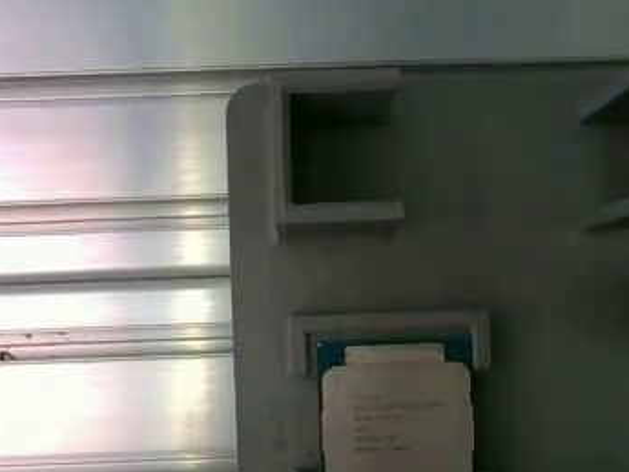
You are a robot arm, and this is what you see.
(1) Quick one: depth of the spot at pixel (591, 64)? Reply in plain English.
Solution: The spot at pixel (591, 64) sits about 23 cm away.
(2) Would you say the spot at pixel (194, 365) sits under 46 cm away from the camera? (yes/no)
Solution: yes
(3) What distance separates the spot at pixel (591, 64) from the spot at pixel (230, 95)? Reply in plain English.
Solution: Best guess: 11 cm.
